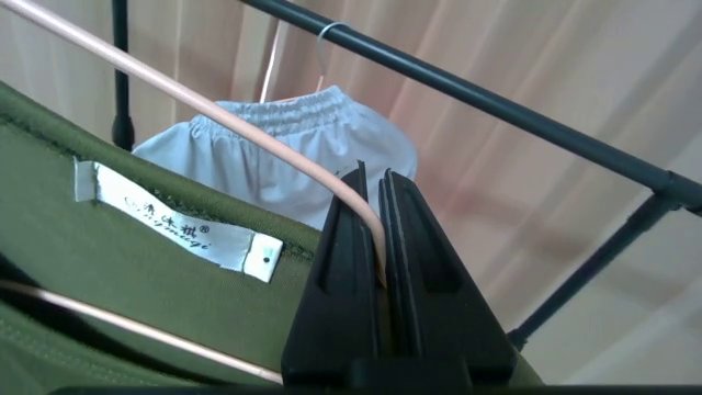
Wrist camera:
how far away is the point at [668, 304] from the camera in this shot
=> 71.6 centimetres
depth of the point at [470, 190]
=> 75.2 centimetres
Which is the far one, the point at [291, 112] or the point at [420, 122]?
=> the point at [420, 122]
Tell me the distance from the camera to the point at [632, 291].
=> 73.0 centimetres
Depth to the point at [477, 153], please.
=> 70.9 centimetres
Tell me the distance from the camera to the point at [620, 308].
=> 75.7 centimetres
